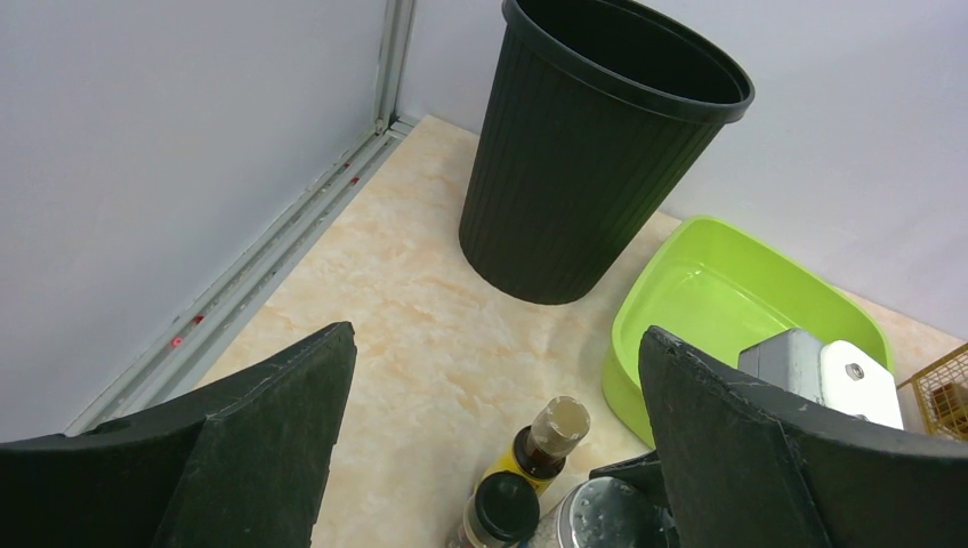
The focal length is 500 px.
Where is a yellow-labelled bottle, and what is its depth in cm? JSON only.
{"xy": [546, 440], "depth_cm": 29.1}
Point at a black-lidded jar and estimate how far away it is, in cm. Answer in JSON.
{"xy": [499, 522], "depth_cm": 28.3}
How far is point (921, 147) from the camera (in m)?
0.632
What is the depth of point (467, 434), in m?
0.429
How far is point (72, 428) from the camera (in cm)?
38.6
